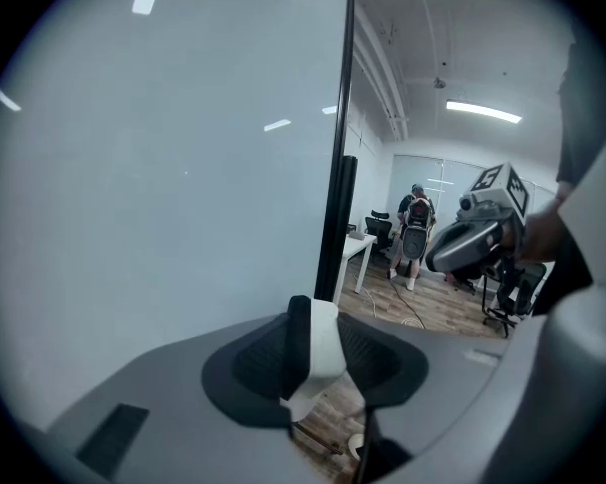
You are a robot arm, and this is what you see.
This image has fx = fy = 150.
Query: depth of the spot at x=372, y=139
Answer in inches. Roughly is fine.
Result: 91 inches.
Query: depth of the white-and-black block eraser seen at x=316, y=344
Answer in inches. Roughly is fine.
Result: 4 inches.
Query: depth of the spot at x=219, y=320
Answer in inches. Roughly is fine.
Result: 4 inches.
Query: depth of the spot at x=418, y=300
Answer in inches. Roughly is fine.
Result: 66 inches.
